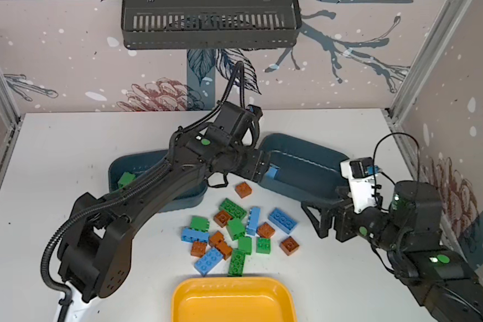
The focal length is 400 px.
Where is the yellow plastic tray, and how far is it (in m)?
(217, 320), 0.845 m
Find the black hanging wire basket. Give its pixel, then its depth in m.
(181, 19), 1.102 m
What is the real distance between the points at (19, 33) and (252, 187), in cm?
74.8
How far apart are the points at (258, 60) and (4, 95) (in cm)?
76.6
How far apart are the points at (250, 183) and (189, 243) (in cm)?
23.9
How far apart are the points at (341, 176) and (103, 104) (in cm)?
79.4
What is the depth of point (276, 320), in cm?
84.7
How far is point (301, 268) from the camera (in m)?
0.922
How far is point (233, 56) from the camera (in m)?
1.156
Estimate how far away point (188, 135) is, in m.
0.693
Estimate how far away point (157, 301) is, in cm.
87.6
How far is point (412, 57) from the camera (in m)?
1.148
